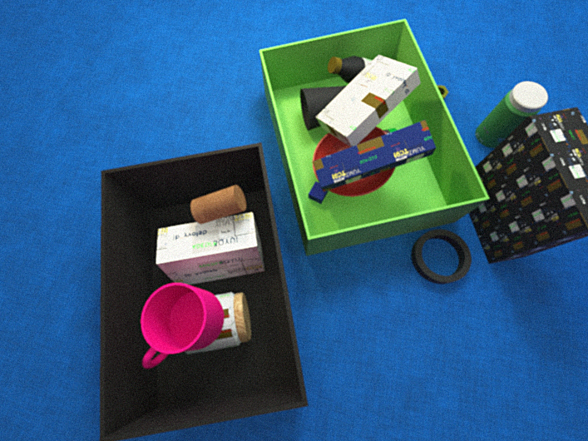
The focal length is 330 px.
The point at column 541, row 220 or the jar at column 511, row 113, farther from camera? jar at column 511, row 113
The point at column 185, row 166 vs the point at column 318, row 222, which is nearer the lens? point at column 185, row 166
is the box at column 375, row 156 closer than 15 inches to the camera no
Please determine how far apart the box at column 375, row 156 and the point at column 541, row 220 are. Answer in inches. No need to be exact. 10
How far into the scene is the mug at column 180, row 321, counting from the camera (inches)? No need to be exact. 20
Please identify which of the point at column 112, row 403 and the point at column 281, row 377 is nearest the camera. point at column 112, row 403
